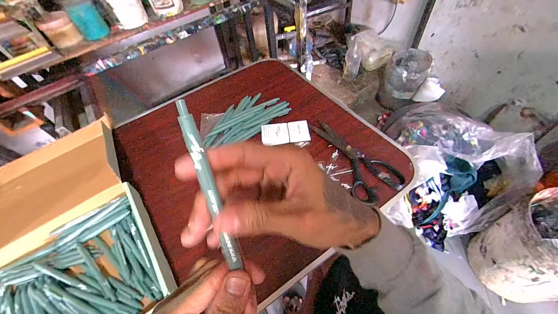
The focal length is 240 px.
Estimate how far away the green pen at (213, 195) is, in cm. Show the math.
Opposite edges: (179, 98), (237, 270)
True size across the line of sight ≈ 12.9 cm
Size in pixels = √((237 − 179)² + (270 − 98)²) = 182 px
Depth = focal length × true size ÷ size in pixels = 240 × 12.9 ÷ 182 = 17.0 cm
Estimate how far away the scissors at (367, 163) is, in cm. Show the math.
Opposite edges: (309, 127), (404, 187)
True size across the line of sight ≈ 24.7 cm
Size in pixels = √((404 − 309)² + (187 − 127)²) = 112 px
Depth = focal length × true size ÷ size in pixels = 240 × 24.7 ÷ 112 = 52.9 cm
